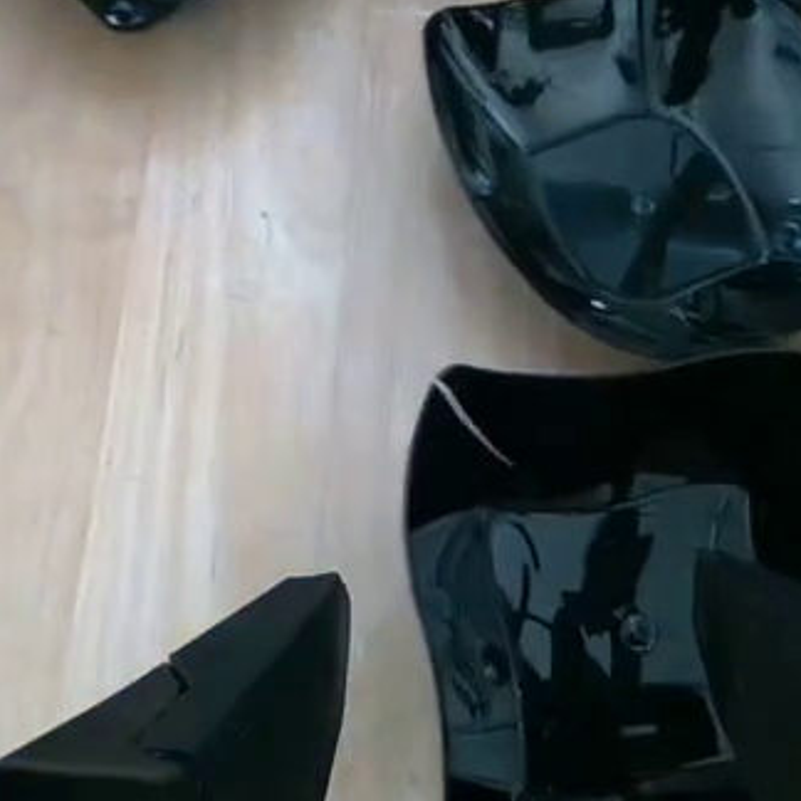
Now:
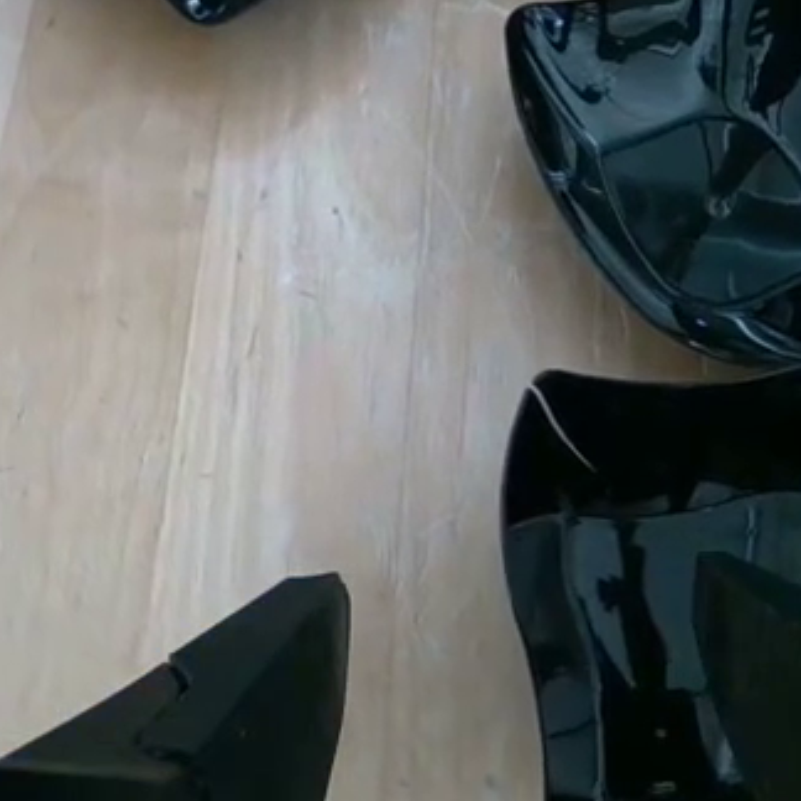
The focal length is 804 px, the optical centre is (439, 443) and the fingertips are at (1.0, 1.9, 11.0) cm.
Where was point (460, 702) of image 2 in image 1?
[383, 698]
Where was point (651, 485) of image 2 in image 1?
[574, 479]
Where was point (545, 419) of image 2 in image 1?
[453, 414]
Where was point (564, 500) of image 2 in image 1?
[481, 495]
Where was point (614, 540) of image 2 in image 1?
[529, 534]
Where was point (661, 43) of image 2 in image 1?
[581, 42]
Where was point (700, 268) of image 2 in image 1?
[625, 264]
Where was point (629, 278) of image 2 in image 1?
[553, 275]
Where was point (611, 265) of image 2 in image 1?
[527, 262]
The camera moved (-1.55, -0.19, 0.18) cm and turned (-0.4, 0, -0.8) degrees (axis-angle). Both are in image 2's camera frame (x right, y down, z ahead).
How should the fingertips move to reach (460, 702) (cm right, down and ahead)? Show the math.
Match in image 1: (383, 698)
Lens distortion: small
With the camera's turn undone = (383, 698) rotated by (0.4, 0, 0.8) degrees = (380, 691)
Parallax in x = 380 - 460 = -80 px
Pixels from centre = 380 - 439 = -59 px
Depth = (focal length * move right - pixels from centre * move ahead) / parallax = (804 * (-1.55) - (-59) * 0.18) / (-80) = (-1246.2 - (-10.62)) / (-80) = -1235.58 / (-80) = 15.4 cm
Right of the camera = (x - centre x) * depth / focal length = (460 - 439) * 15.4 / 804 = 0.4 cm
Down from the camera = (y - centre y) * depth / focal length = (702 - 443) * 15.4 / 804 = 5.0 cm
From the fingertips = (right, down, depth) - fingertips = (0.4, 5.0, 15.4) - (1.0, 1.9, 11.0) = (-0.6, 3.1, 4.4) cm
Between the fingers? no
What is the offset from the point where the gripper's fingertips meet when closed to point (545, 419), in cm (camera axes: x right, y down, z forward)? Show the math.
Match in image 1: (453, 414)
Lens distortion: small
With the camera's turn undone = (453, 414) rotated by (0.4, 0, 0.8) degrees = (453, 409)
Parallax in x = 453 - 545 = -92 px
Pixels from centre = 453 - 439 = 14 px
Depth = (focal length * move right - pixels from centre * move ahead) / parallax = (804 * (-1.55) - 14 * 0.18) / (-92) = (-1246.2 - 2.52) / (-92) = -1248.72 / (-92) = 13.6 cm
Right of the camera = (x - centre x) * depth / focal length = (545 - 439) * 13.6 / 804 = 1.8 cm
Down from the camera = (y - centre y) * depth / focal length = (419 - 443) * 13.6 / 804 = -0.4 cm
From the fingertips = (right, down, depth) - fingertips = (1.8, -0.4, 13.6) - (1.0, 1.9, 11.0) = (0.8, -2.3, 2.6) cm
Between the fingers? no
